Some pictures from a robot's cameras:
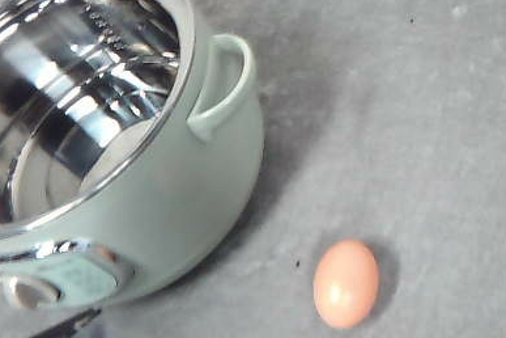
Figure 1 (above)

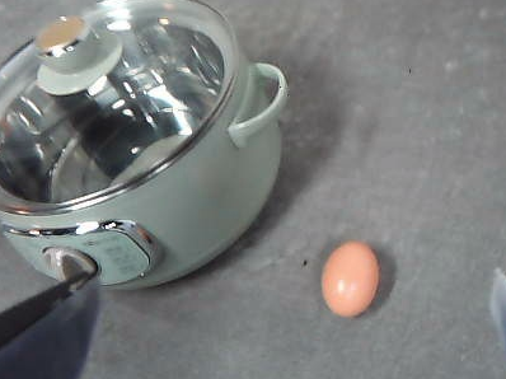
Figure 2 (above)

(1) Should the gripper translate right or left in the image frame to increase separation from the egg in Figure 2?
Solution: Left
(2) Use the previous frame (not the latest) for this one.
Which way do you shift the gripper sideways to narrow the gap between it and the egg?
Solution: Right
